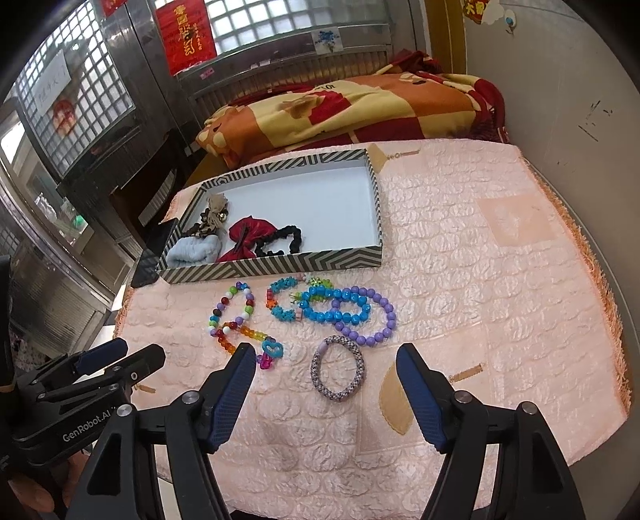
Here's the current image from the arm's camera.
From where this photo was taken, how far away is the surface at (491,383)? Answer in cm. Just the number. Answer: 18
Guess how far the surface at (470,117) is from the lens. Answer in cm. Just the number. Answer: 34
Estimate how far from the lens the surface at (316,455) is. Answer in cm. Just the number. Answer: 18
Quick one: depth of the surface at (212,83)? Answer in cm. Just the number. Answer: 50
Let me know the depth of the surface at (414,170). Answer in cm. Just the number. Answer: 37
